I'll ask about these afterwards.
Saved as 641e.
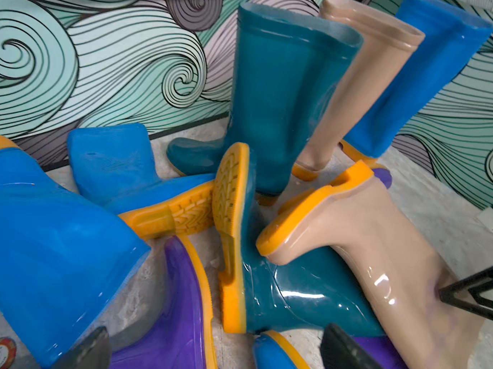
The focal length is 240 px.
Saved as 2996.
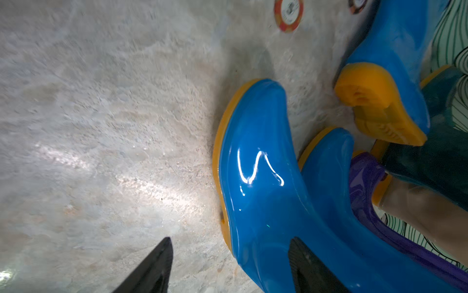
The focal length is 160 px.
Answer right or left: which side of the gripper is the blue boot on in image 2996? Right.
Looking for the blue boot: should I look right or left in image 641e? Left.
